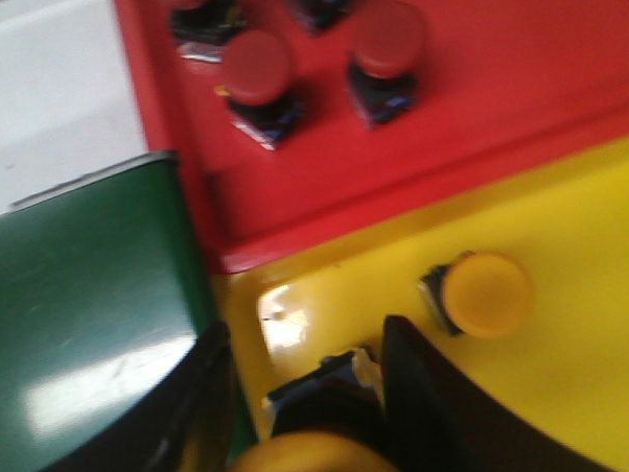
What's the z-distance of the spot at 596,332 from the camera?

~11.7 in

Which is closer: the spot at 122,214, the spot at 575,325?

the spot at 122,214

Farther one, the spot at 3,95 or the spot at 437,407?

the spot at 3,95

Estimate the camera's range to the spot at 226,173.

~12.5 in

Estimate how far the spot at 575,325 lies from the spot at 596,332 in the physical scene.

~0.5 in

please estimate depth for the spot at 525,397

~11.6 in

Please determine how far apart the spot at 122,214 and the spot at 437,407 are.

~8.0 in

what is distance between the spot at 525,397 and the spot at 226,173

~8.5 in

